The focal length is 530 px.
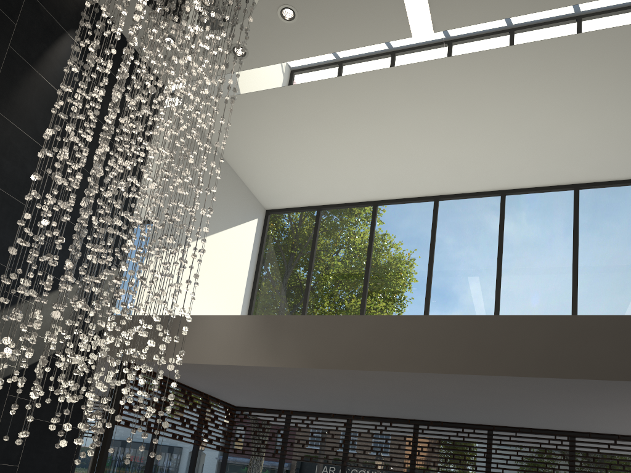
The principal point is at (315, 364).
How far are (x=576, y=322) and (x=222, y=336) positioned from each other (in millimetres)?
3065

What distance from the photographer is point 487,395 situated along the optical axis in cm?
475

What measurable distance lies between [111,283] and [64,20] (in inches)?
105

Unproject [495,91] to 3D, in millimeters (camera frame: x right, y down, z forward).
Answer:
(1830, -2779, 5414)

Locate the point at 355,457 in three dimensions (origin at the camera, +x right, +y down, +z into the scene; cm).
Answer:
(50, 116, 663)

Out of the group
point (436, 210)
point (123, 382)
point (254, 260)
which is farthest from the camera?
point (254, 260)

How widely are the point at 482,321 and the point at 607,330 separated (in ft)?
2.90

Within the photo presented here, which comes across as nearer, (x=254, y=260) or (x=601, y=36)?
(x=601, y=36)

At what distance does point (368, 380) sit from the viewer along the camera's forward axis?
4844mm

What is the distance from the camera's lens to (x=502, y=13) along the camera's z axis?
4.58 m

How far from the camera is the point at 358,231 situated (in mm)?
7628

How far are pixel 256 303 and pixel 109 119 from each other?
4.57 meters

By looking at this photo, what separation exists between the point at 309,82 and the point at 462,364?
3.54 metres

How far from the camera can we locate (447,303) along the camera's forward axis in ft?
22.5

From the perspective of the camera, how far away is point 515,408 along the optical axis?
5107 millimetres

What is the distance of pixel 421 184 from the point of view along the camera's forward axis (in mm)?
7113

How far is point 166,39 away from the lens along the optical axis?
17.7ft

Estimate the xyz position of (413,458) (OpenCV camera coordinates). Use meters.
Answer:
(1.18, 1.14, 6.43)

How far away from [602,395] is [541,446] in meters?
1.91

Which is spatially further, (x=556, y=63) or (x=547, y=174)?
(x=547, y=174)

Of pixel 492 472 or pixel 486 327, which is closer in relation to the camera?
pixel 486 327

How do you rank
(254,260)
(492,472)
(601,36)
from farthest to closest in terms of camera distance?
(254,260) → (492,472) → (601,36)

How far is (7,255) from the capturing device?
4.26 m
